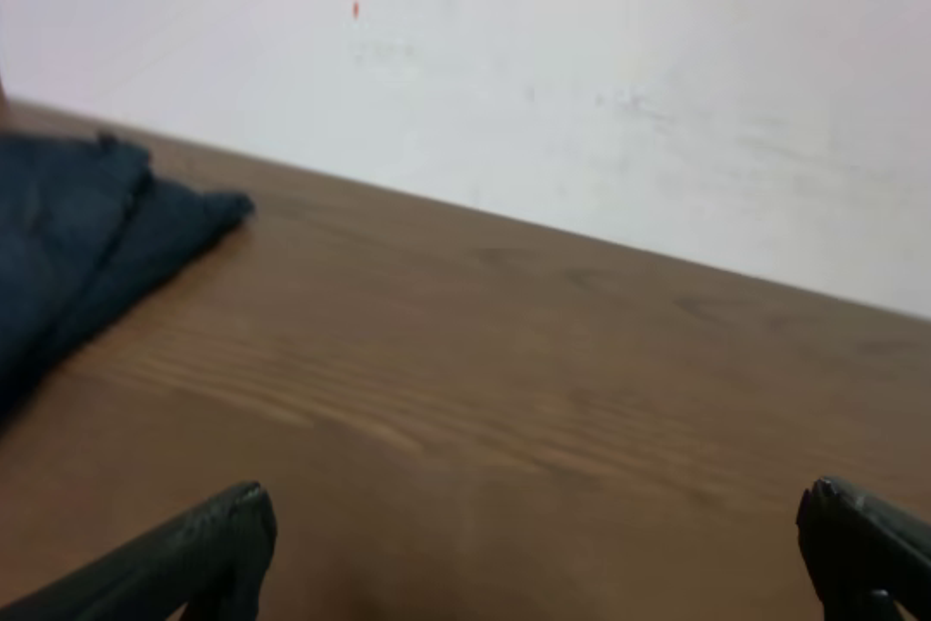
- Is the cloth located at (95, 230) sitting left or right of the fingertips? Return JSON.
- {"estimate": "left"}
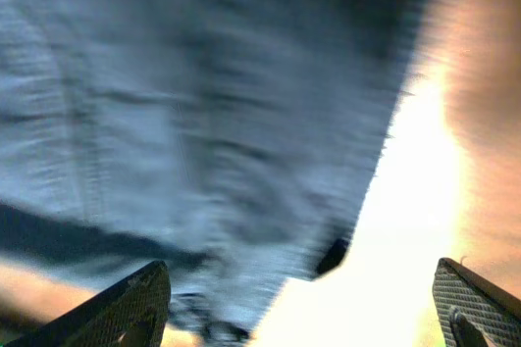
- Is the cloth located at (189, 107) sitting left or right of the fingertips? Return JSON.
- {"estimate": "left"}
